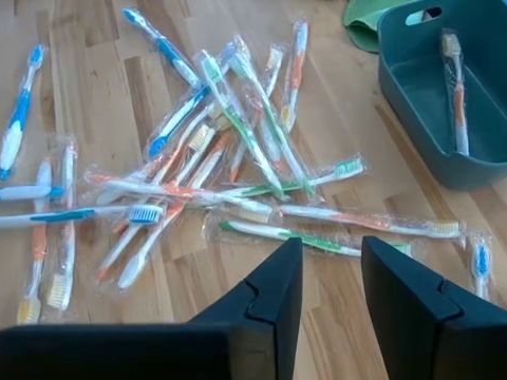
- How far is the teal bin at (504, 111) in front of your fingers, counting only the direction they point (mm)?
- 293 mm forward.
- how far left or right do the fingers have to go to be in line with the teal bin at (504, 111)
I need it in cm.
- Probably 21.4 cm right.
